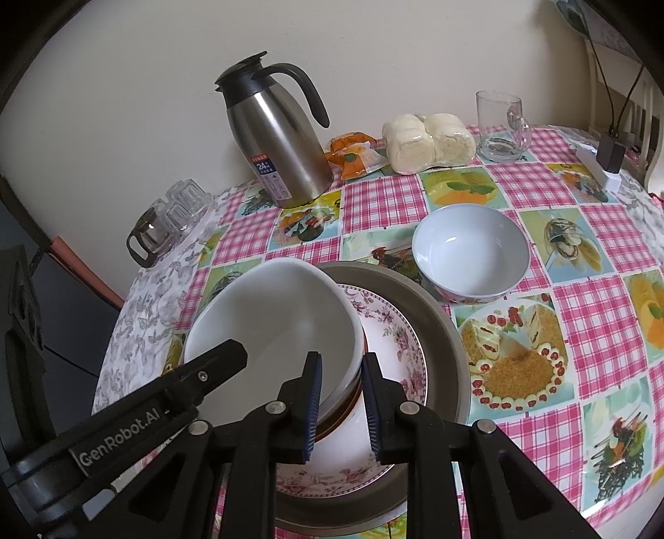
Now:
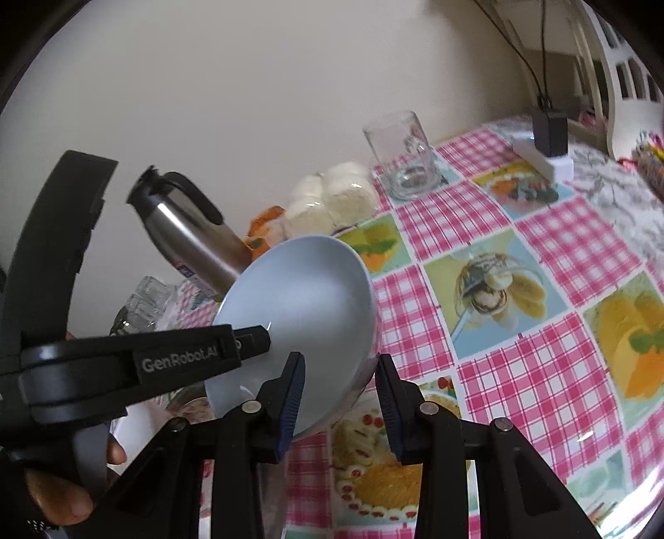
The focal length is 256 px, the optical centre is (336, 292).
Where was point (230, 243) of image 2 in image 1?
[317, 152]
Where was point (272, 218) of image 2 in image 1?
[360, 141]
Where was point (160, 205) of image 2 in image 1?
[257, 95]
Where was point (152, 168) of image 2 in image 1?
[263, 55]
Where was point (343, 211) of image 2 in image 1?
[446, 152]
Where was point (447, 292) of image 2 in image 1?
[538, 235]
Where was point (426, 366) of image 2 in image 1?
[531, 283]
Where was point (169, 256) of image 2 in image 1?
[251, 147]
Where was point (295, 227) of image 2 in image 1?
[403, 152]
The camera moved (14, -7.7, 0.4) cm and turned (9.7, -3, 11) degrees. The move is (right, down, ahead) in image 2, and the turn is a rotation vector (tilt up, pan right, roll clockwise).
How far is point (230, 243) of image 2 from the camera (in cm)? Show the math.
Match in image 1: (317, 152)
Lens distortion: too large to triangulate
Depth by eye ~ 42.1 cm
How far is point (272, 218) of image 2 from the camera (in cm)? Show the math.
Match in image 1: (360, 141)
Lens distortion: too large to triangulate
Depth by eye ~ 46.4 cm
